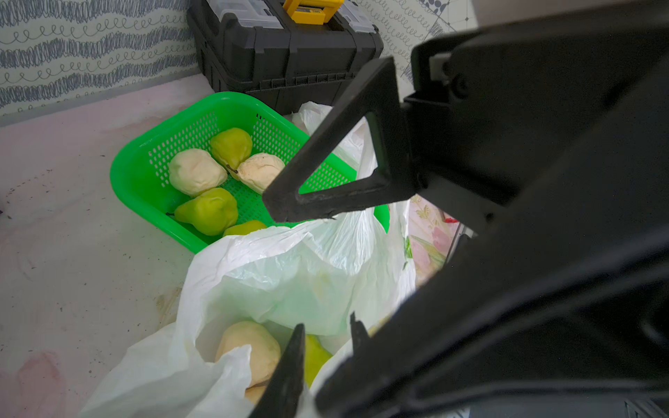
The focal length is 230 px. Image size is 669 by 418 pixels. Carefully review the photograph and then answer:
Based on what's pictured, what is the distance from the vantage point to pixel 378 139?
11.1 centimetres

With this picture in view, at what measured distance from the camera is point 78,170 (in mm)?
358

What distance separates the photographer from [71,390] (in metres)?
0.257

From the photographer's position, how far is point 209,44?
42.9cm

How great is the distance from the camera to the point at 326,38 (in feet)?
1.579

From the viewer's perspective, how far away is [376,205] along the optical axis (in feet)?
0.402

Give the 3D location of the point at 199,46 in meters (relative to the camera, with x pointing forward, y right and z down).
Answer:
(0.480, -0.265, -0.300)

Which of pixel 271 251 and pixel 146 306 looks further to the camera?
pixel 146 306

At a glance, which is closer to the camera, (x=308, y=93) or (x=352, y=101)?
(x=352, y=101)

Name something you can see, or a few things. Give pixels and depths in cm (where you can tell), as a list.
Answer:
- lemon-print bag (282,275)
- basket (130,172): 30.6 cm

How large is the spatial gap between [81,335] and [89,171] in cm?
22.4

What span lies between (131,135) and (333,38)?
16.64 inches

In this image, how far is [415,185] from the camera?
0.414ft

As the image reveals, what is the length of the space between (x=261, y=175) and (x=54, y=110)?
368 millimetres

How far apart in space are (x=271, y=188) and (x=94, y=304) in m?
0.360

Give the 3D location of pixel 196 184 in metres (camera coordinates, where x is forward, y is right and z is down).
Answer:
(0.358, -0.203, -0.027)

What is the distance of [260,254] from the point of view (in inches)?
7.62
